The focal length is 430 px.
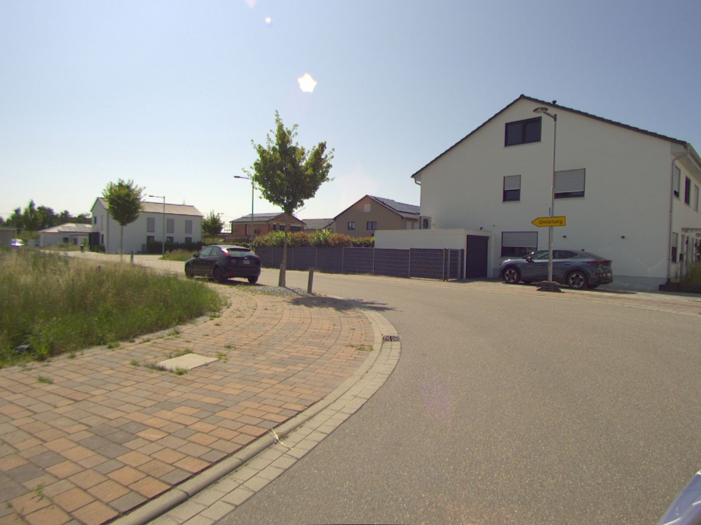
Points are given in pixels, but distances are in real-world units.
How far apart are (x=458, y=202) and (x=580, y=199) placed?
6.58 m

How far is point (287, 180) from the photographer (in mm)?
14527

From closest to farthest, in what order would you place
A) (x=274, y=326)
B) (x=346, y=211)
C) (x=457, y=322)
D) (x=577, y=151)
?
(x=274, y=326), (x=457, y=322), (x=577, y=151), (x=346, y=211)

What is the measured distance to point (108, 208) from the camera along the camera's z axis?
2881 centimetres

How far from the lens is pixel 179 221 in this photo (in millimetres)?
69121

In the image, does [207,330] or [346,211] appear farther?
[346,211]

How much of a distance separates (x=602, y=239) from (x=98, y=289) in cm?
1990

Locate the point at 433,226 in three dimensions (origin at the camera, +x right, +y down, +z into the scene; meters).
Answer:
(5.04, -2.11, 26.07)

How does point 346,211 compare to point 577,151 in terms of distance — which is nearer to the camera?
point 577,151

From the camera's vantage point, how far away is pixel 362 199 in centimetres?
6759

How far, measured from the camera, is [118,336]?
21.6 ft

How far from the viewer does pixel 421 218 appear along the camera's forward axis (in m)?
25.1

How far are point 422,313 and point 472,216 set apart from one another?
48.9ft

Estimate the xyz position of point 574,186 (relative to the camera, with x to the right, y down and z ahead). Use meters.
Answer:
(10.69, -3.49, 20.42)

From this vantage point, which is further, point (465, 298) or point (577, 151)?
point (577, 151)

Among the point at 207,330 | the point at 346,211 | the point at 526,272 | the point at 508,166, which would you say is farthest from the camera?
the point at 346,211

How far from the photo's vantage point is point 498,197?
2313 centimetres

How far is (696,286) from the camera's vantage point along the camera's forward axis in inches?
678

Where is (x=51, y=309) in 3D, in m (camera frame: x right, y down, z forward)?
(-4.33, 0.65, 6.42)

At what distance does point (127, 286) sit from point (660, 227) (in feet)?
65.2

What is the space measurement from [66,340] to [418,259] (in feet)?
55.5

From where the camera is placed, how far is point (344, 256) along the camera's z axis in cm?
2519

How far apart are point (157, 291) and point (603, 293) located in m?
13.8
